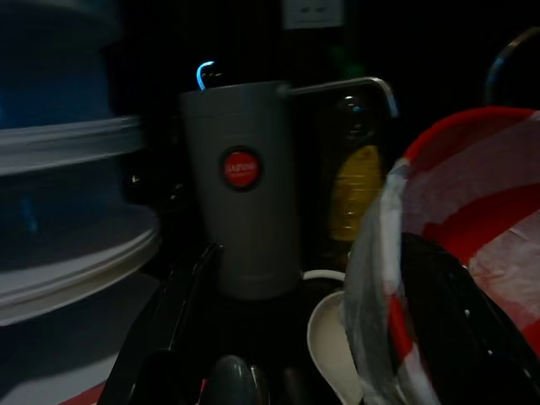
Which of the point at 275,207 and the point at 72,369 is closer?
the point at 72,369

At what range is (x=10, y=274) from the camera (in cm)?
24.1

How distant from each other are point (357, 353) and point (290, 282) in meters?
0.308

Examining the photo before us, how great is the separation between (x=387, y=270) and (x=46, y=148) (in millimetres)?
228

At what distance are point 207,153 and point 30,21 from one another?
6.45 inches

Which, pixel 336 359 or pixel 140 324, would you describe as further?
pixel 336 359

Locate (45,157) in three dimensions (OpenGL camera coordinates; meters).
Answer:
(-0.149, 0.027, -0.219)

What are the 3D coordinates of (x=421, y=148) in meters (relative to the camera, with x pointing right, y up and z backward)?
(0.046, 0.016, -0.107)

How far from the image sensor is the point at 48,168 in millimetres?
222

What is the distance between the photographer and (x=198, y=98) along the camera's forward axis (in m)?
0.322

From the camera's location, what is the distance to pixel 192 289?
7.9 cm

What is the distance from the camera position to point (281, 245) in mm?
376

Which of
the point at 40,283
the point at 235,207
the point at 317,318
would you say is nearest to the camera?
the point at 40,283

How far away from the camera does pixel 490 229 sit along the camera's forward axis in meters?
0.147

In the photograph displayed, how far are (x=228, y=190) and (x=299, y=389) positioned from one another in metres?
0.187

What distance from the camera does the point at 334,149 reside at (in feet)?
1.408

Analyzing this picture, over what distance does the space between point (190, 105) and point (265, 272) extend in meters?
0.192

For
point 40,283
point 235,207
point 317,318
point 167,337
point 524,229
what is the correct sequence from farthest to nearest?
1. point 235,207
2. point 317,318
3. point 40,283
4. point 524,229
5. point 167,337

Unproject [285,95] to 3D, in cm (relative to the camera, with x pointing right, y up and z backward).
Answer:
(1.1, 10.1, -33.4)

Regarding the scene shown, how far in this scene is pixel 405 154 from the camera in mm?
103

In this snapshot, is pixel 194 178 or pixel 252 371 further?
pixel 194 178

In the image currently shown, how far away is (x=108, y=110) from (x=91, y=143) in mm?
135

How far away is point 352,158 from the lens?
1.458 feet
